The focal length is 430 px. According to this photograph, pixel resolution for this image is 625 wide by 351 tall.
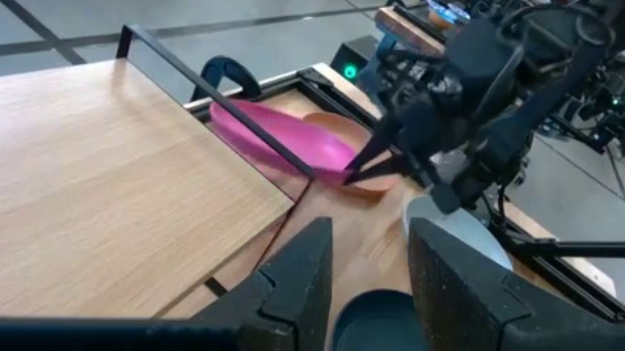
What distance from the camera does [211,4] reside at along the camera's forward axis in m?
3.220

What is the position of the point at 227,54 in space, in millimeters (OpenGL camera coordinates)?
(-548, 785, -2758)

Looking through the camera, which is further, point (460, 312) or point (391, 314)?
point (391, 314)

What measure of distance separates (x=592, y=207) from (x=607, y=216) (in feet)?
0.504

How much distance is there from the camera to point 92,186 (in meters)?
0.259

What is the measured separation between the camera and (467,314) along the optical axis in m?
0.070

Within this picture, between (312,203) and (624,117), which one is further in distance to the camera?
(624,117)

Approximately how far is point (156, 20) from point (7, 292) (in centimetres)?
279.2

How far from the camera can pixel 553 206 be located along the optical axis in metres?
3.140

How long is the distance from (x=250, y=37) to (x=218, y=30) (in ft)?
0.890

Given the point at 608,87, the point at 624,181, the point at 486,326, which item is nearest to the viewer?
the point at 486,326

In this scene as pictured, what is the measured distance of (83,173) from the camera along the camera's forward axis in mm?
263

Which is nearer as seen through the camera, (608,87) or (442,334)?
(442,334)

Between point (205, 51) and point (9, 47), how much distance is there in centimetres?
102.6

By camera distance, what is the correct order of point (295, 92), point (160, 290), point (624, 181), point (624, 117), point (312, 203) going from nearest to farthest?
point (160, 290) < point (312, 203) < point (295, 92) < point (624, 117) < point (624, 181)

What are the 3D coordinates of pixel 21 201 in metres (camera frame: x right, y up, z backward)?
(-0.154, -0.013, -0.233)

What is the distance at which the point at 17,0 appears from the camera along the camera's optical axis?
7.073 feet

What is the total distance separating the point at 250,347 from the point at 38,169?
26.5 cm

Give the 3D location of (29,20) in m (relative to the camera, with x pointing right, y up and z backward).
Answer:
(-1.363, 0.750, -2.088)

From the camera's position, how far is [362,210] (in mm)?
624

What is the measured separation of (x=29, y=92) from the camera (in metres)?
0.291

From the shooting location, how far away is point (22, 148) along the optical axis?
25.6 centimetres

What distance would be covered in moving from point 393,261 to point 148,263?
39.2 centimetres
